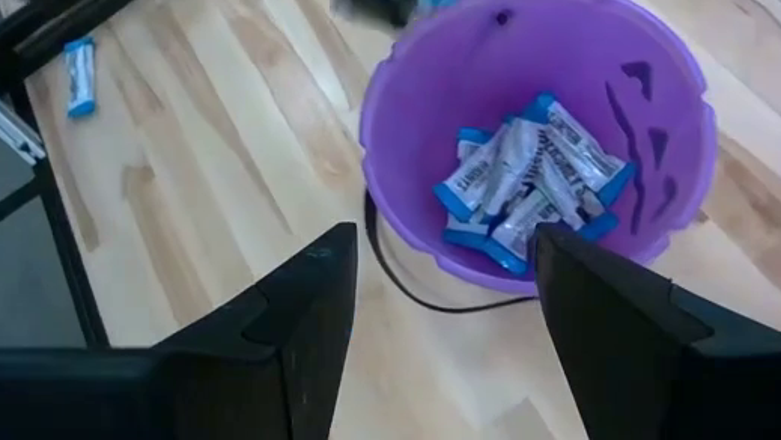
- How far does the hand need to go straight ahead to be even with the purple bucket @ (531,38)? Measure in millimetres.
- About 229 mm
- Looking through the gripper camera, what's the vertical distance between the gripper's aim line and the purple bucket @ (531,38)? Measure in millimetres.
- Up by 21 mm
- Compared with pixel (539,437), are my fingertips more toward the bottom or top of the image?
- Top
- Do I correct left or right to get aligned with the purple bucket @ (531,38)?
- Right
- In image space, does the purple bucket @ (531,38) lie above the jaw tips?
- Yes
